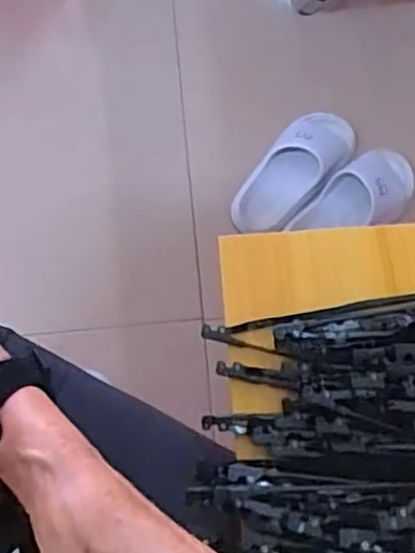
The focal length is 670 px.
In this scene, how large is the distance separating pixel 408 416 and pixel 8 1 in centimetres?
94.6

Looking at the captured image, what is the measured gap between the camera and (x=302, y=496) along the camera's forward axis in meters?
0.359

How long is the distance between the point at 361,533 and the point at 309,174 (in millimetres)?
657

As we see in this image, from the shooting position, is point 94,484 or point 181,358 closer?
point 94,484

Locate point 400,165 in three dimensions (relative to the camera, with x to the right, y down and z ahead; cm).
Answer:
(27.7, -16.2, 96.2)

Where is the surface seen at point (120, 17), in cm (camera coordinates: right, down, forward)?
(-14.3, -42.6, 105.4)

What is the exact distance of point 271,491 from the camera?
1.182ft

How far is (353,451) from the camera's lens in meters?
0.383

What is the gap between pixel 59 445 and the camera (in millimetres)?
288

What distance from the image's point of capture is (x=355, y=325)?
0.404m

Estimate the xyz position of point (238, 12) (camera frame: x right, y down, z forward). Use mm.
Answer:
(52, -438, 1066)

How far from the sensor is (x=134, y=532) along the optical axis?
27.3 centimetres

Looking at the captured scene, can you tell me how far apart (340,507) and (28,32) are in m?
0.939

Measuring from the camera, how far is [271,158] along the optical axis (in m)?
0.959

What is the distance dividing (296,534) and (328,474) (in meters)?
0.034

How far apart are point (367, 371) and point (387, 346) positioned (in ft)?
0.063

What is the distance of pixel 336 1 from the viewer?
108.0cm

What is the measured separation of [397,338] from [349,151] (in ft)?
2.147

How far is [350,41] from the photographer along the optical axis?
1080 millimetres
